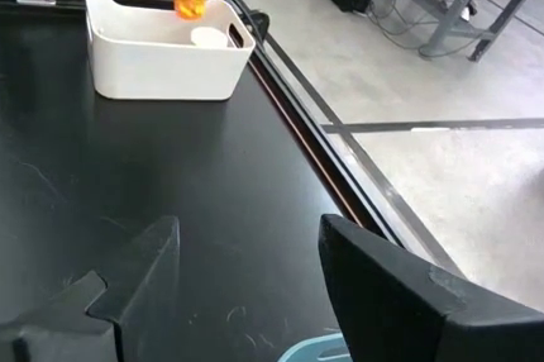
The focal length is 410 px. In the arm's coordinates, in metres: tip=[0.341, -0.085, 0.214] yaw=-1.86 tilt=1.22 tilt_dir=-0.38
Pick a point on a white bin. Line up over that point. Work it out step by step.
White bin: at (149, 63)
Spot straight below the gripper: below the picture
Error right in the picture ≈ -0.053 m
Error up in the picture ≈ 0.354 m
Picture right, in the arm's axes = (cos(yaw), sin(yaw)) = (cos(-1.86), sin(-1.86)) = (-0.285, -0.958)
Picture up, in the arm's axes = (-sin(yaw), cos(yaw)) = (0.958, -0.285)
Move = error right * picture right + error up * picture up = -0.053 * (-0.285, -0.958) + 0.354 * (0.958, -0.285) = (0.354, -0.050) m
Goal = tip + move = (0.341, -0.085) + (0.354, -0.050) = (0.695, -0.135) m
Length of the move = sqrt(0.354^2 + (-0.050)^2) = 0.358 m
Lined up before moving (within 0.02 m)? 0.358 >= 0.02, so no
